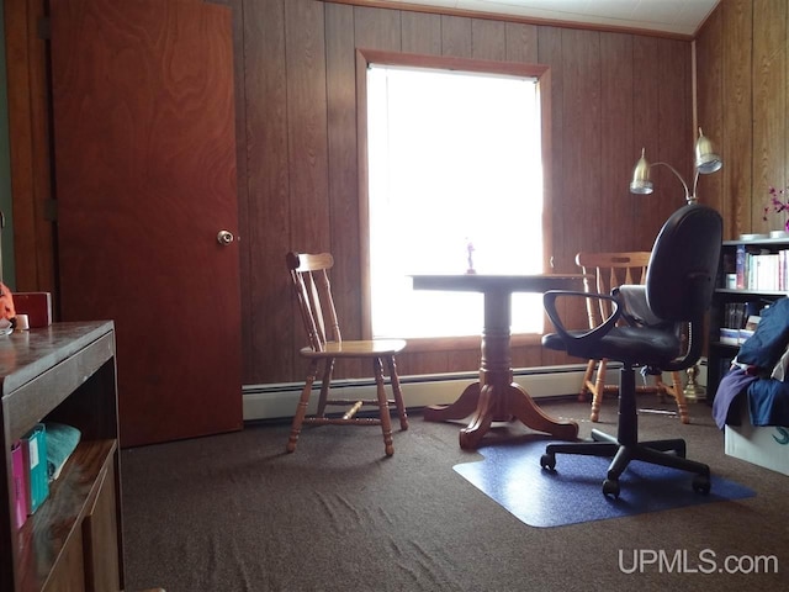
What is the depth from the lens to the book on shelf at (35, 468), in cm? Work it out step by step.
Edges: (35, 426), (39, 507)
Real span across the view ~ 13.0 cm
Span in the image = sqrt((39 - 35)**2 + (507 - 426)**2) = 81 px
Focal length ~ 600 px
Distance = focal length * real span / span in the image = 600 * 13.0 / 81 = 96.3 cm
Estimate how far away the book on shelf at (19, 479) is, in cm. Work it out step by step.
Edges: (17, 443), (22, 526)
Real span across the view ~ 12.1 cm
Span in the image = sqrt((22 - 17)**2 + (526 - 443)**2) = 83 px
Distance = focal length * real span / span in the image = 600 * 12.1 / 83 = 87.5 cm
